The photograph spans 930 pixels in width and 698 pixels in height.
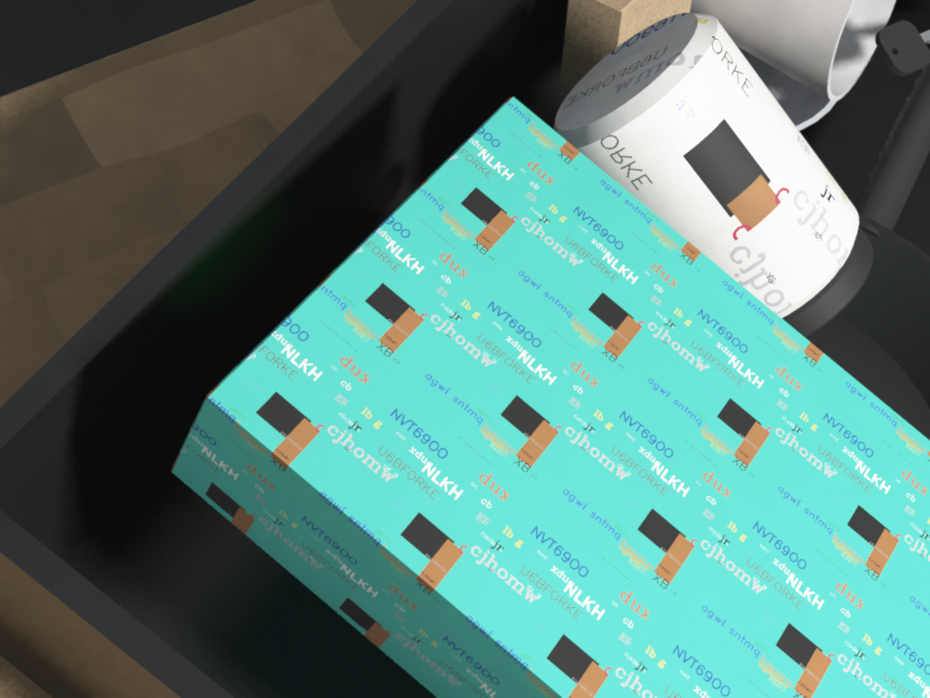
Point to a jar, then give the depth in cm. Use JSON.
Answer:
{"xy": [721, 166], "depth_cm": 65.4}

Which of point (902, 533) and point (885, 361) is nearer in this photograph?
point (902, 533)

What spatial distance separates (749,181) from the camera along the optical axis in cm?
65.9

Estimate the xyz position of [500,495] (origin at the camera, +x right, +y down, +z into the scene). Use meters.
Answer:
(0.012, 0.049, 0.527)

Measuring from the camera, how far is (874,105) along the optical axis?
903 millimetres

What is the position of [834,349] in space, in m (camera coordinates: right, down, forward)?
(0.180, 0.000, 0.767)

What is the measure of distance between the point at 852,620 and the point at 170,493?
0.321 metres

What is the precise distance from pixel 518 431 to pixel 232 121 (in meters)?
0.344

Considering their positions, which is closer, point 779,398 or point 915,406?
point 779,398

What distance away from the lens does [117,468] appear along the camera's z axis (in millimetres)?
687

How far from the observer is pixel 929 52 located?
80.9 cm

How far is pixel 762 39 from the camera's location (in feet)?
2.671

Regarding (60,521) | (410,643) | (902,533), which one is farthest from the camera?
(60,521)

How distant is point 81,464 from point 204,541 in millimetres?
96

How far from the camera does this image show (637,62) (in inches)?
26.66

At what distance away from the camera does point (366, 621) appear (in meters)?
0.542

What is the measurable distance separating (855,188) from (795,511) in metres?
0.354

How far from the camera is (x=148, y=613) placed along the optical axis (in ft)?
2.285
